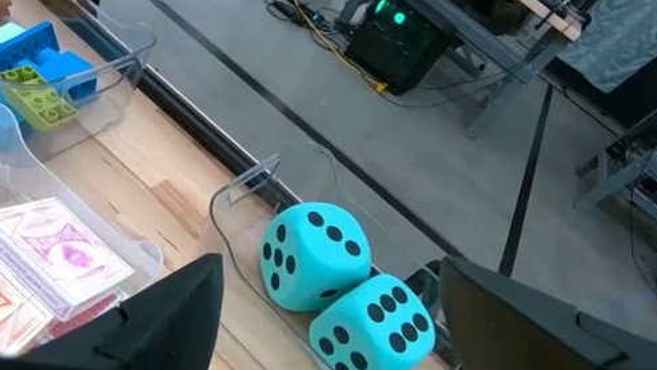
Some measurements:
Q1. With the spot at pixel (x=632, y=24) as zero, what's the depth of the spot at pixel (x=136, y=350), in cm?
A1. -486

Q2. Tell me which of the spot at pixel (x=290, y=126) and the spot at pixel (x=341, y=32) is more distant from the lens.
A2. spot at pixel (x=341, y=32)

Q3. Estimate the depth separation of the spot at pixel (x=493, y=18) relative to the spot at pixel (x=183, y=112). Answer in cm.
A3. 243

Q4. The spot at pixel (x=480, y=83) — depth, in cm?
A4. 341

